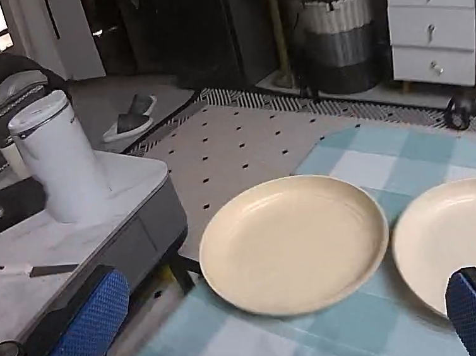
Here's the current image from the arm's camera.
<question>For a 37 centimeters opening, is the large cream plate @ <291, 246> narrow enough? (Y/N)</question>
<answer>Y</answer>
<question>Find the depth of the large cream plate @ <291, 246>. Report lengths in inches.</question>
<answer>16.6 inches</answer>
